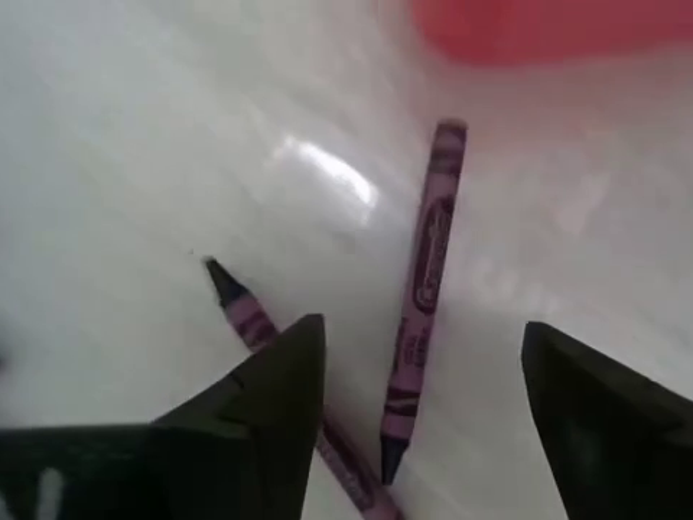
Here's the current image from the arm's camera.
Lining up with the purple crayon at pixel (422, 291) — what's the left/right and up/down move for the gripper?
Adjust 0.0 cm to the left and 0.7 cm up.
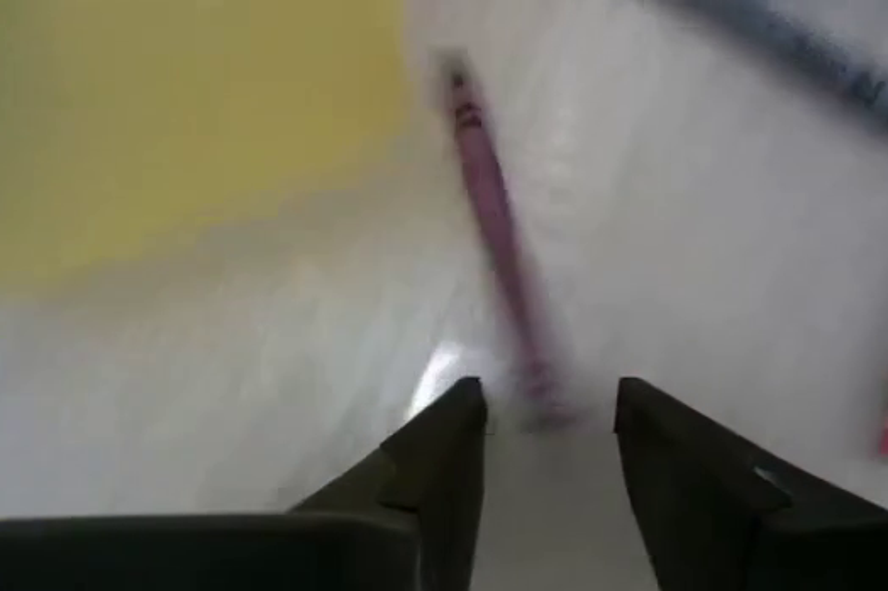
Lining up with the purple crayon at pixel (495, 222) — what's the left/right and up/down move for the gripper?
Adjust 1.1 cm to the left and 3.2 cm up.
